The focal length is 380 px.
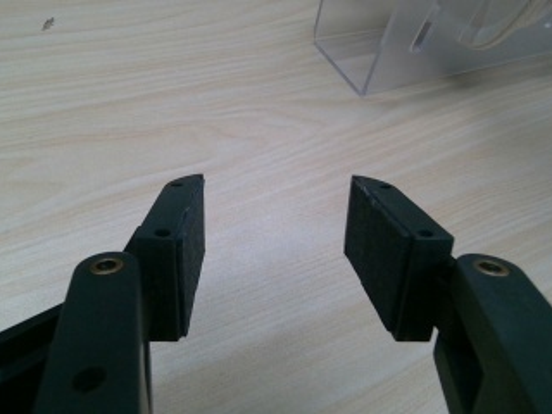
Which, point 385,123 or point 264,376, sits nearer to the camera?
point 264,376

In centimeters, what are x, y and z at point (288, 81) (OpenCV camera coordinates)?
(0.8, -8.0, 23.9)

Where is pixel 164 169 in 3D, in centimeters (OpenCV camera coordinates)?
(-5.6, -1.9, 18.4)

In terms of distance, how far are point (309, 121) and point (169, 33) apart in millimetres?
120

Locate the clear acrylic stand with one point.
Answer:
[404, 52]

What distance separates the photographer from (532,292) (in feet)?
0.221

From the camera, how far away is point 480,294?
0.218 ft

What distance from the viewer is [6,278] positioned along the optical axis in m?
0.142

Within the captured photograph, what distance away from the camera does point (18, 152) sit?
0.177m

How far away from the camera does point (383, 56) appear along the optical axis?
21.8 cm

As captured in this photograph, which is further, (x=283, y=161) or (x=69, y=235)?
(x=283, y=161)

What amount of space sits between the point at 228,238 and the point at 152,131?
0.253 ft

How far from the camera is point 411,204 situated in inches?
3.71

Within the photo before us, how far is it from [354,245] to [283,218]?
0.229 feet

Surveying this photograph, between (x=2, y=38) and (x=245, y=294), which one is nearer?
(x=245, y=294)

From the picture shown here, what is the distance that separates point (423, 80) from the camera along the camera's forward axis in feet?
0.838

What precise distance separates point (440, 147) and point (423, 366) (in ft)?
0.421

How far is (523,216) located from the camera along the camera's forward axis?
202mm
